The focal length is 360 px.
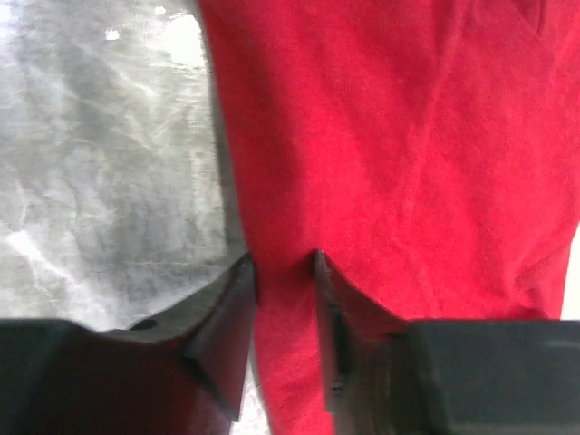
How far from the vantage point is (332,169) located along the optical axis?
5.64 inches

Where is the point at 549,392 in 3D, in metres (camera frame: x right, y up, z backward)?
(0.021, -0.015, -0.030)

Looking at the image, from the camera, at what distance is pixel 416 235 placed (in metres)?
0.180

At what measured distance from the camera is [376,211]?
0.163m

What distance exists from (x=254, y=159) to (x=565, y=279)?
0.309 meters

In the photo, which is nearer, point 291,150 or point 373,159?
point 291,150

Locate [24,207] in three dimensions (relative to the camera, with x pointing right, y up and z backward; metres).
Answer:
(-0.083, 0.003, -0.107)

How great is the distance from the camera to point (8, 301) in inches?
4.52

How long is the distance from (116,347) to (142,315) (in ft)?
0.356

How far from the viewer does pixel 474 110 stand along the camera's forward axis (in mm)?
163

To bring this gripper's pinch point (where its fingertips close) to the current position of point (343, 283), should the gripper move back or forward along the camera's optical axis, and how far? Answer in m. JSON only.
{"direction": "back", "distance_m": 0.041}

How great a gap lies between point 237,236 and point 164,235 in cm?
2.8

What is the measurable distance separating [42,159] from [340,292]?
0.315ft

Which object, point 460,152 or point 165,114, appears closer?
point 165,114

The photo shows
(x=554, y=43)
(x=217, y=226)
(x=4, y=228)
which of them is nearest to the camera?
(x=4, y=228)

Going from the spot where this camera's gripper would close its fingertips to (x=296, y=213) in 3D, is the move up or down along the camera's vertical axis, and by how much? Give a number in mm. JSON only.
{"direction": "up", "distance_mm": 19}

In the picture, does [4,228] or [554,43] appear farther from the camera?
[554,43]

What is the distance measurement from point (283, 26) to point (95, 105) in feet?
0.208

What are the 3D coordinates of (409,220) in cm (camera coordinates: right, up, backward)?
(5.5, -0.2, -17.4)

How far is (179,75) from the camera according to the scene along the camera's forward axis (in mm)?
114

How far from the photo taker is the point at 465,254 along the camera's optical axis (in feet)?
0.645

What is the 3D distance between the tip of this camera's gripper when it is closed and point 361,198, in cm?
4.3

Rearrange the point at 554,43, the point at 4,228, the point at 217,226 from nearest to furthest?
the point at 4,228 → the point at 217,226 → the point at 554,43

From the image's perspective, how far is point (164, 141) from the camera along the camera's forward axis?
119 millimetres

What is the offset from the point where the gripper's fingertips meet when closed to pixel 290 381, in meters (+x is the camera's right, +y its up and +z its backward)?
(0.002, -0.066, -0.031)

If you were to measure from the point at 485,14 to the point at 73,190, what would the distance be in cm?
17.2

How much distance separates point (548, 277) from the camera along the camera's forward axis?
248mm
